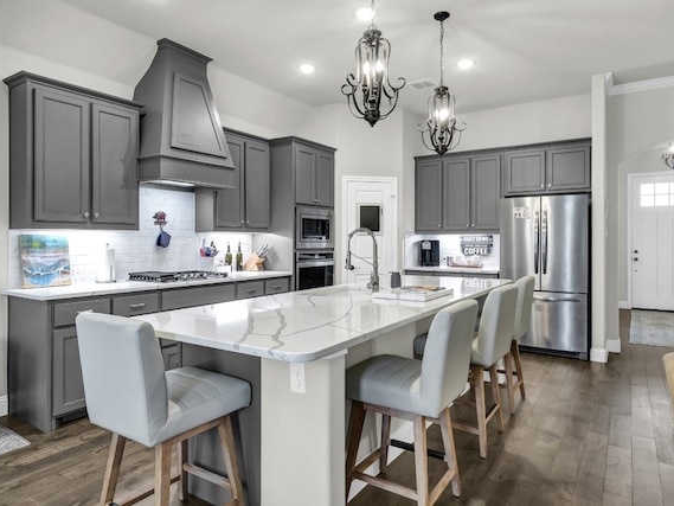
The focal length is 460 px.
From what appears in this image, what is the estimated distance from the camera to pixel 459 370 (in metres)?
2.06

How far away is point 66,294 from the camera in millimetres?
3140

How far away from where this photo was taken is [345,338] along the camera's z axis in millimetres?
1732

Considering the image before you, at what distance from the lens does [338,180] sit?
233 inches

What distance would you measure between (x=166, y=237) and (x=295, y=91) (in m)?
2.34

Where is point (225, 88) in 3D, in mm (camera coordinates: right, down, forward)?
(-1179, -1745, 4928)

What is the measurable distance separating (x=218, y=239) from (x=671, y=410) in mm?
4383

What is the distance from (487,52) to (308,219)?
8.39ft

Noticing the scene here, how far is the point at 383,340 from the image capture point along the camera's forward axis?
2.61 meters

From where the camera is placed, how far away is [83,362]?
182 cm

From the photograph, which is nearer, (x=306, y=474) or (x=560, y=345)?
(x=306, y=474)

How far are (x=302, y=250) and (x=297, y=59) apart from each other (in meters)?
2.03

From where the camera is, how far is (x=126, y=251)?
13.8ft

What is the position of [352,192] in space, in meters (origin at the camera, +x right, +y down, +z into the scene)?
(0.20, -0.78, 5.97)

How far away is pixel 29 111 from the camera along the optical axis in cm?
324

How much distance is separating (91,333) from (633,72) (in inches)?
216

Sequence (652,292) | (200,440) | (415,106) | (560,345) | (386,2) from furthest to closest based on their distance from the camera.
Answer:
(652,292) > (415,106) > (560,345) > (386,2) > (200,440)

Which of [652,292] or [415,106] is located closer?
[415,106]

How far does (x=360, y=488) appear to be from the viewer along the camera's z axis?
2.35 metres

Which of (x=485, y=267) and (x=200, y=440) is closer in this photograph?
(x=200, y=440)

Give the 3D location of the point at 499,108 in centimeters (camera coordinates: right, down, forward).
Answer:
(213, -190, 604)

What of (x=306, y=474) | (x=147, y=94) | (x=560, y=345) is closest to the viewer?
(x=306, y=474)

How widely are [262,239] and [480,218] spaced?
2776 mm
